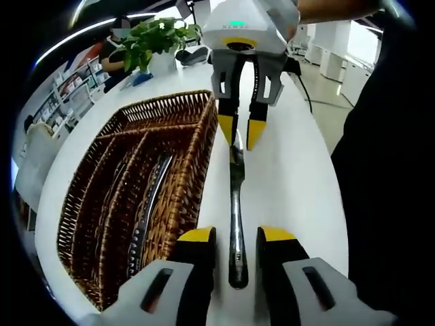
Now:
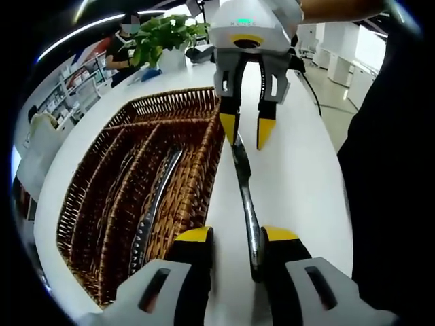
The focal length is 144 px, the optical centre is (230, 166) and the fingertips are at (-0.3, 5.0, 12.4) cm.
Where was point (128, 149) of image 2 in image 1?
[121, 158]
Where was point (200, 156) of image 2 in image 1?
[186, 164]
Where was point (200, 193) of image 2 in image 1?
[188, 201]
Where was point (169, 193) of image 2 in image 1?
[160, 200]
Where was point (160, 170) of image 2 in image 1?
[151, 178]
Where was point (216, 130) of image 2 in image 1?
[203, 136]
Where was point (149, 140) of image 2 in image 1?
[139, 148]
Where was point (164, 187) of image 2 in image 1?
[155, 195]
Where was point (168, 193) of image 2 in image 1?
[160, 200]
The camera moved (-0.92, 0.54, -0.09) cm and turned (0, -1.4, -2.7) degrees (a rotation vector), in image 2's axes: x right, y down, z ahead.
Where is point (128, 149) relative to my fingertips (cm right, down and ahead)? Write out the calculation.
In image 1: (121, 158)
Lens distortion: too large to triangulate
Estimated depth ≈ 20.9 cm
Right of the camera ≈ -18.2 cm
Down from the camera ≈ -3.1 cm
From the fingertips = (right, down, depth) - fingertips = (-18.2, -3.1, 20.9) - (-0.3, 5.0, 12.4) = (-17.9, -8.1, 8.5) cm
Is that point where the fingertips would close? no
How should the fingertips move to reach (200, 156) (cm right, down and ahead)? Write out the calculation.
In image 1: (186, 164)
Lens distortion: small
With the camera's turn undone = (186, 164) rotated by (0, 1.4, 2.7) degrees = (190, 162)
Disparity in x = 190 - 200 = -10 px
Pixels from centre = 190 - 230 = -40 px
Depth = (focal length × move right - pixels from centre × move ahead) / disparity = (144 × (-0.92) - (-40) × (-0.09)) / (-10) = (-132.48 - 3.6) / (-10) = -136.08 / (-10) = 13.6 cm
Right of the camera = (x - centre x) × depth / focal length = (200 - 230) × 13.6 / 144 = -2.8 cm
Down from the camera = (y - centre y) × depth / focal length = (156 - 166) × 13.6 / 144 = -0.9 cm
From the fingertips = (right, down, depth) - fingertips = (-2.8, -0.9, 13.6) - (-0.3, 5.0, 12.4) = (-2.5, -5.9, 1.2) cm
Is that point where the fingertips would close? no
